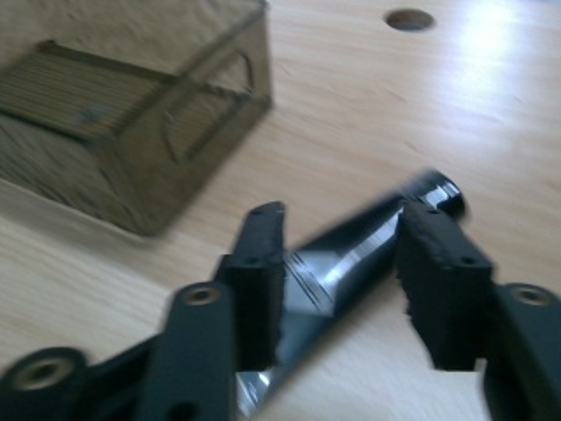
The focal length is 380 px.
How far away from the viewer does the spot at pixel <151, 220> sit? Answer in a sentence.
The spot at pixel <151, 220> is at a depth of 21.6 cm.
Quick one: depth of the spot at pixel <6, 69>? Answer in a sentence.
The spot at pixel <6, 69> lies at roughly 36.1 cm from the camera.
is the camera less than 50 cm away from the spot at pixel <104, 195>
yes
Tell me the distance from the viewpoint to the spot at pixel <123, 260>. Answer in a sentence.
The camera is separated from the spot at pixel <123, 260> by 22.6 cm.
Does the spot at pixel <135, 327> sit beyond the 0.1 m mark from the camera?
yes
